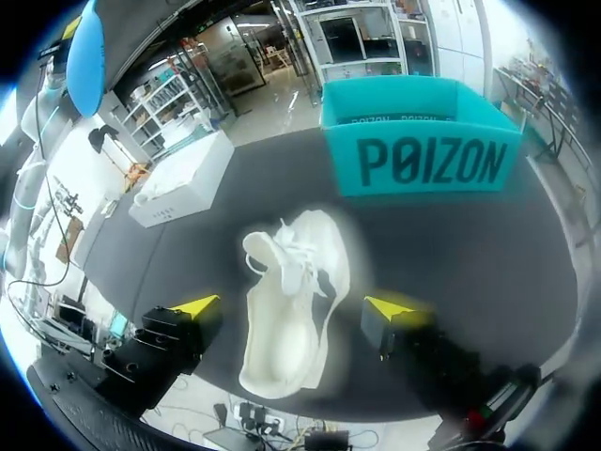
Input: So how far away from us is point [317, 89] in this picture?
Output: 243.7 cm
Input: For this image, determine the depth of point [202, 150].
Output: 54.9 cm
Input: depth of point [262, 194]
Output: 47.1 cm
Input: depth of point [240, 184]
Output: 52.8 cm
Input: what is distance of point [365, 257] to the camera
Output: 30.4 cm
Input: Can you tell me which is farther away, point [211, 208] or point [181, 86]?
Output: point [181, 86]
